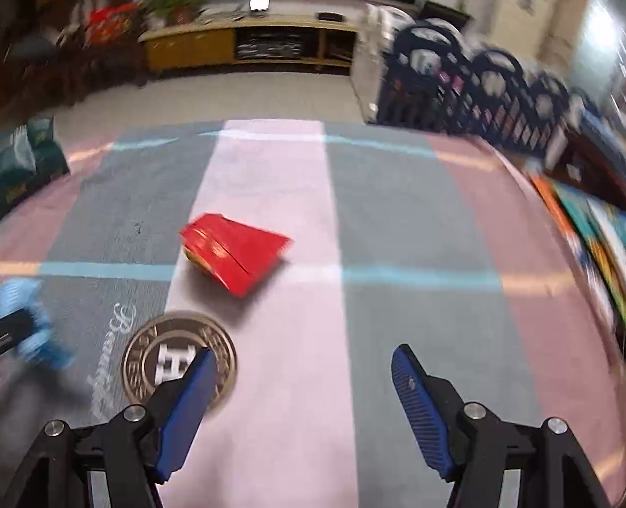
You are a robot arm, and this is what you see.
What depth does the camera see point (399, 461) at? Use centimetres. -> I'd estimate 15.3 centimetres.
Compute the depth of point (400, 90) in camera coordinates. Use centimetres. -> Approximately 125.7 centimetres.
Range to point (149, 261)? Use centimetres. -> It's about 23.2 centimetres away.
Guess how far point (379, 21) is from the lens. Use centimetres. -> The depth is 113.9 centimetres.
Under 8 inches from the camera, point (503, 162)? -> no
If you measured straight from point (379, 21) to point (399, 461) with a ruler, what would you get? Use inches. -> About 63.5 inches.
